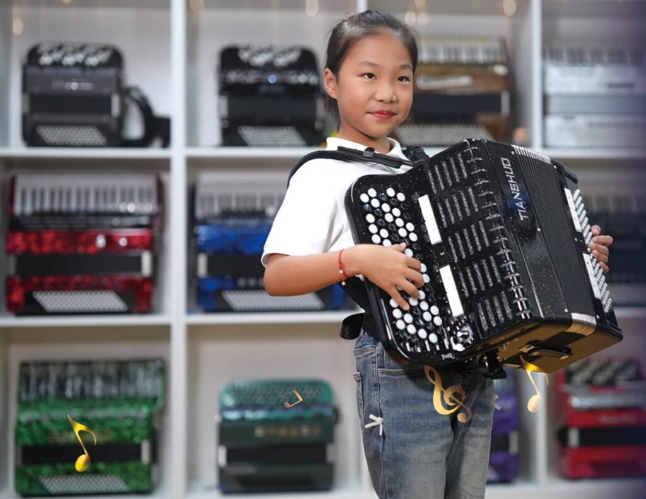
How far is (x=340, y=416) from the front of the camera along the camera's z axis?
98.3 inches

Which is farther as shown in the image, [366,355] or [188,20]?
[188,20]

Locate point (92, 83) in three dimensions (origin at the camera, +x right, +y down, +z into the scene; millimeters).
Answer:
(-678, -487, 2326)

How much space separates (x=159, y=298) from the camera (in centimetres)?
257

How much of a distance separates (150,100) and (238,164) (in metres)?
0.36

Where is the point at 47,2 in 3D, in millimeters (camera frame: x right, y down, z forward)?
(-871, -781, 2502)

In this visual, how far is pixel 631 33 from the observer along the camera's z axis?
8.63ft

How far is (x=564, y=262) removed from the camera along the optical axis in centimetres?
115

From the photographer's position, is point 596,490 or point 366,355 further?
point 596,490

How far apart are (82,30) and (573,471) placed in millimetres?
2066

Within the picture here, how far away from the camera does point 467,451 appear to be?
1.21 m

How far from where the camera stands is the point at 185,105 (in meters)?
2.30

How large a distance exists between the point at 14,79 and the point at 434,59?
1.33m

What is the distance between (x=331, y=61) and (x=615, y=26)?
5.68 ft

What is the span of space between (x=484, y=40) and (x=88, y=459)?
1742 mm

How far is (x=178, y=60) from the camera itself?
229cm

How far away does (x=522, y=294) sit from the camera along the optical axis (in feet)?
3.51

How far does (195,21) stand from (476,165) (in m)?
1.68

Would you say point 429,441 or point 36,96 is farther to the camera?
point 36,96

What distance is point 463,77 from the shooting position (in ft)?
7.89

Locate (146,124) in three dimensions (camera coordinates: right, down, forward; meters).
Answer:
(-0.55, -0.39, 2.45)
